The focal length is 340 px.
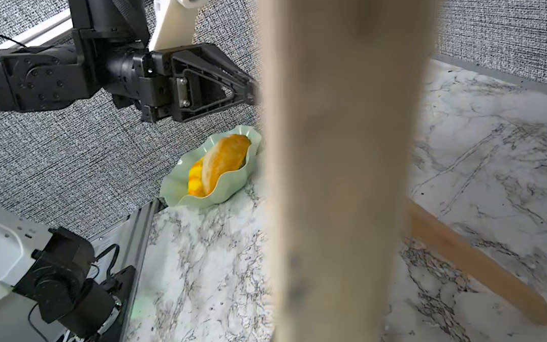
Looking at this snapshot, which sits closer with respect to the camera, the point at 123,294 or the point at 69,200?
the point at 123,294

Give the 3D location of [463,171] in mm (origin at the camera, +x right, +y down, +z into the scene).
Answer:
(268, -1, 451)

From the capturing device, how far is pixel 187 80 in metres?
0.343

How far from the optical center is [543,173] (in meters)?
0.381

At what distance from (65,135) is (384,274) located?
2.804 feet

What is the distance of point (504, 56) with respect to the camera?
1.761 feet

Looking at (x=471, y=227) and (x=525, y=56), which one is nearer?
(x=471, y=227)

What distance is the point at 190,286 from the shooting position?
0.557 meters

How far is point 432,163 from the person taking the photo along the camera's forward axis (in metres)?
0.495

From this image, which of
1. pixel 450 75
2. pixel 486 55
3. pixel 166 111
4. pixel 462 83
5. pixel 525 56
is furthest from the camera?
pixel 450 75

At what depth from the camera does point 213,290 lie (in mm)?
522

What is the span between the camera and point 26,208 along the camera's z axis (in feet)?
2.708

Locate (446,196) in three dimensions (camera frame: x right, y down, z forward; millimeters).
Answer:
(232, 31, 433)

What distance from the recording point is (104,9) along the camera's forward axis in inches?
14.36

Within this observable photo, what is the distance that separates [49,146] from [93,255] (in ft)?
1.122

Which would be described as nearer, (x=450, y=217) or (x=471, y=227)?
(x=471, y=227)

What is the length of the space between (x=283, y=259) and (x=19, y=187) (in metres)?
0.916

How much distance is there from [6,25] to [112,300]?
1.683ft

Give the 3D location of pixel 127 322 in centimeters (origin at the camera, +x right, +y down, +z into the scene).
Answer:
(-21.9, 21.5, 56.9)

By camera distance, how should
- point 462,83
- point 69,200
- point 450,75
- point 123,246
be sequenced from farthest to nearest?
point 69,200
point 123,246
point 450,75
point 462,83

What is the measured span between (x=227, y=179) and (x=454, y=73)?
0.508m

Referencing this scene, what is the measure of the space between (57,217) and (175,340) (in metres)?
0.520

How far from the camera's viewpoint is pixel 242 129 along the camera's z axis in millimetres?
781
